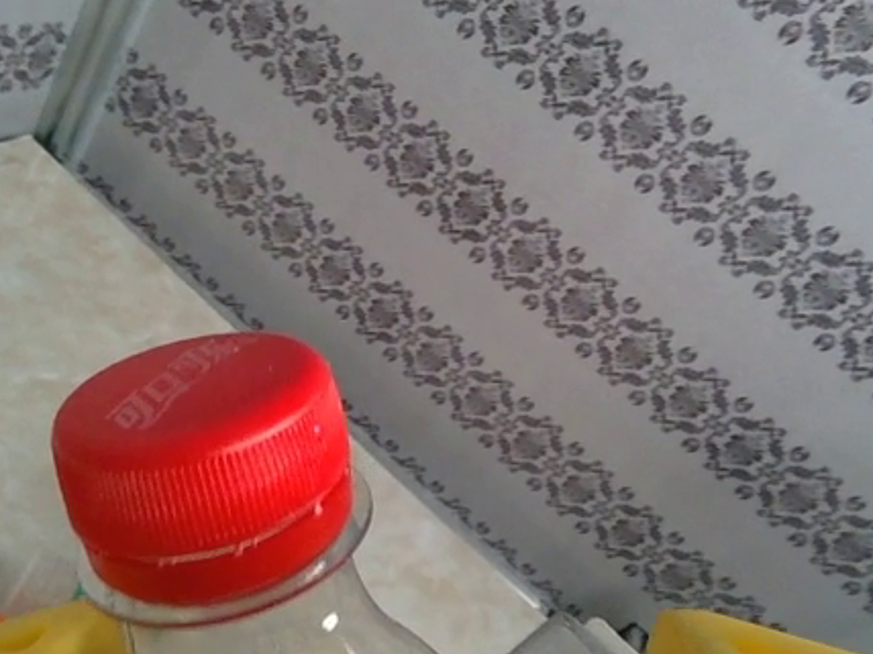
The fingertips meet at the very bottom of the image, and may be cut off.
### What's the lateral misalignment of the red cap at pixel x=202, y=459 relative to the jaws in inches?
left by 0.7

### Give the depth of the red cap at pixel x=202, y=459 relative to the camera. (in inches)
3.1

